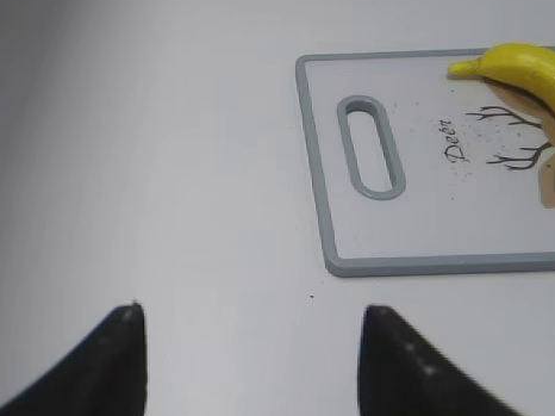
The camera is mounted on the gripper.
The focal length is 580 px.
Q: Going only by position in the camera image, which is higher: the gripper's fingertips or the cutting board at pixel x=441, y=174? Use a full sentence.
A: In the camera image, the cutting board at pixel x=441, y=174 appears higher than the gripper's fingertips.
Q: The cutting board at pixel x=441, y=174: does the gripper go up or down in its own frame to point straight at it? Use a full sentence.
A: To aim directly at the cutting board at pixel x=441, y=174, the end effector must shift, in its own frame, down.
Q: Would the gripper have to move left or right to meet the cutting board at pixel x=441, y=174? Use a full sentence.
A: Horizontally, the cutting board at pixel x=441, y=174 is offset from the gripper to the right.
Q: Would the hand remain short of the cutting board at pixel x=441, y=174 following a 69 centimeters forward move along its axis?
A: No
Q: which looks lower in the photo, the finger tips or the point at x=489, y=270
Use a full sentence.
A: In the photo, the finger tips appear lower than the point at x=489, y=270.
